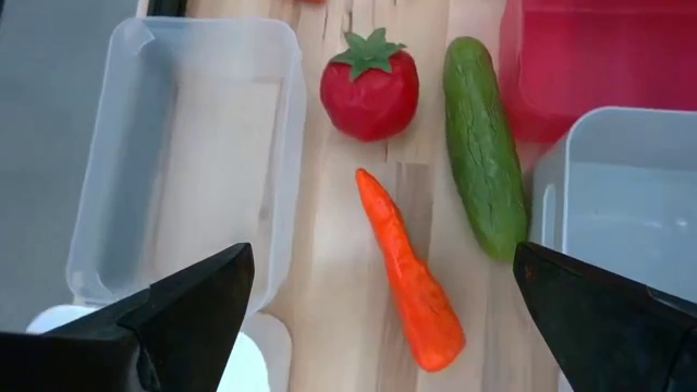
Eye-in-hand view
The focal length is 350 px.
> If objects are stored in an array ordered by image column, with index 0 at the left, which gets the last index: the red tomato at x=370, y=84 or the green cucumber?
the green cucumber
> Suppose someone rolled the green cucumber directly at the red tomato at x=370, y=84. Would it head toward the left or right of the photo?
left
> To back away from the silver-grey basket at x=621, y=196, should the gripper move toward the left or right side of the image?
left
